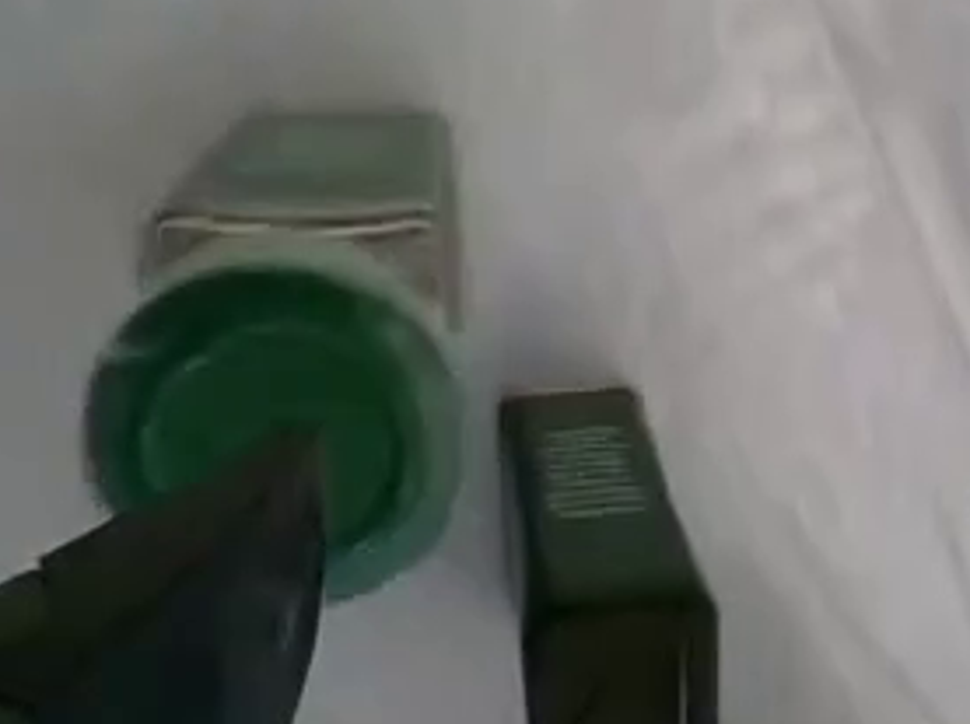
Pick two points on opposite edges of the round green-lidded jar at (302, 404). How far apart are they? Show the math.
True size ≈ 4.1 cm
Edges: (121, 330), (458, 468)
Apparent size = sqrt((458 - 121)^2 + (468 - 330)^2) = 364 px
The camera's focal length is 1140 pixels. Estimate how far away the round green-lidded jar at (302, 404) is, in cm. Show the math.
Depth = focal length * true size / apparent size = 1140 * 4.1 / 364 = 12.8 cm
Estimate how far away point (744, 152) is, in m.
0.24
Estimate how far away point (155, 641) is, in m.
0.07
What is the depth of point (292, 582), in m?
0.09
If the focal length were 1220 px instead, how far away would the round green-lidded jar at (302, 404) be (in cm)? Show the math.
Depth = focal length * true size / apparent size = 1220 * 4.1 / 364 = 13.7 cm
